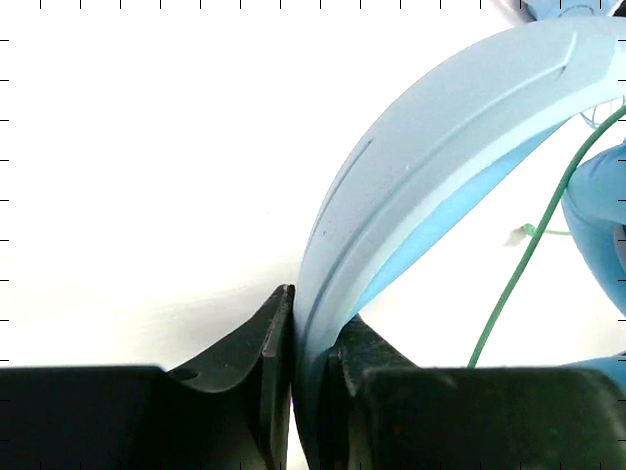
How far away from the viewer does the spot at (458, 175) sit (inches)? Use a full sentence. The spot at (458, 175) appears at a camera distance of 3.3 inches.
